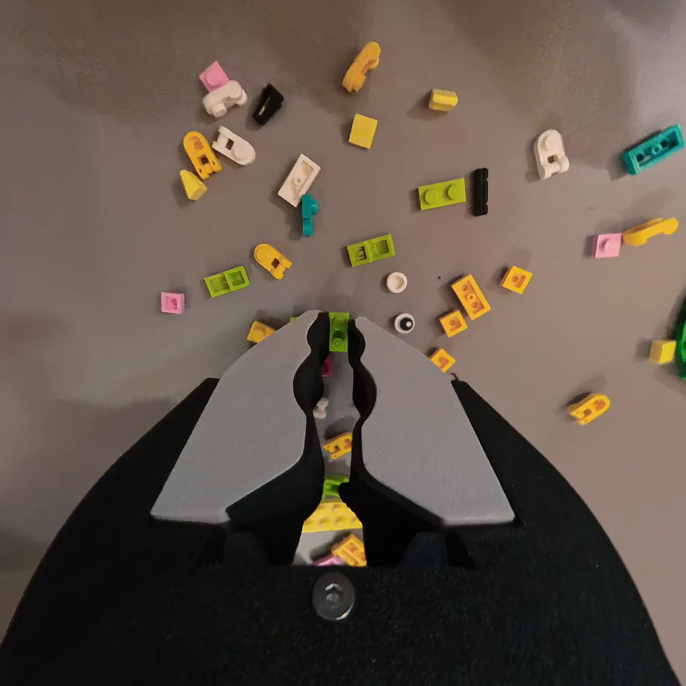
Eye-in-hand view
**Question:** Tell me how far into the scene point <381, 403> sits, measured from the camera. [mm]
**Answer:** 87 millimetres

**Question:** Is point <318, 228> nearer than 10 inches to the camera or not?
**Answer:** yes

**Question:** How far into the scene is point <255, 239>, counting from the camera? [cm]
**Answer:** 13.9 centimetres

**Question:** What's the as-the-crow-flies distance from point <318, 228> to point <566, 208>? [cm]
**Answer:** 9.0 centimetres

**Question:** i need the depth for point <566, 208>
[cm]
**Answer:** 13.1 centimetres

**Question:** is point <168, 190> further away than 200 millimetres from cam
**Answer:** no

